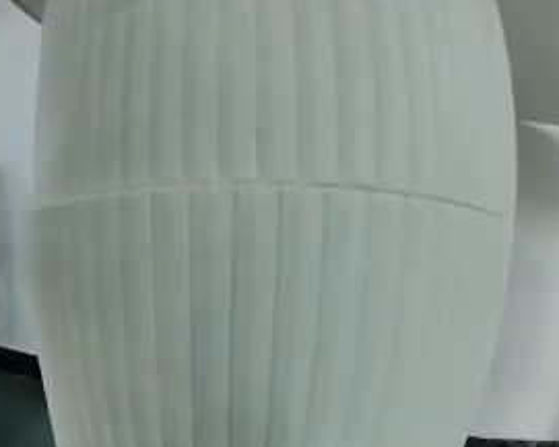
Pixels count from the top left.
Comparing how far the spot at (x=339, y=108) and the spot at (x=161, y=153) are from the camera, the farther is the spot at (x=339, y=108).
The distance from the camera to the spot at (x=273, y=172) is 10.7 cm.
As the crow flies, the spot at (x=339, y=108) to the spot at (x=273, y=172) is 4.3 cm.
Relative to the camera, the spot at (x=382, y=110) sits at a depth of 12.2 cm.
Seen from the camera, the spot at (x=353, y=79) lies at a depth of 11.8 cm.
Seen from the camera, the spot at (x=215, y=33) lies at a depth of 10.4 cm.
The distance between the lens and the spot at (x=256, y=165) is 10.9 cm.
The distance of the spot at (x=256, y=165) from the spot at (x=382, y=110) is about 5.4 cm.
